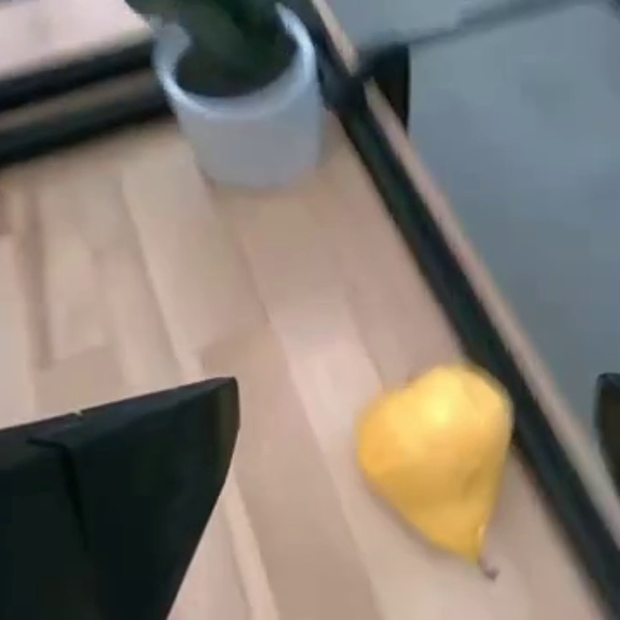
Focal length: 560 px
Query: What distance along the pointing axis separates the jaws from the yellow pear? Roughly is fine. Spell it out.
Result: thirteen centimetres
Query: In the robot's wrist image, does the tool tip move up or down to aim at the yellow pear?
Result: down
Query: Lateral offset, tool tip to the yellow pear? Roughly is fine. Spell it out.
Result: right two centimetres
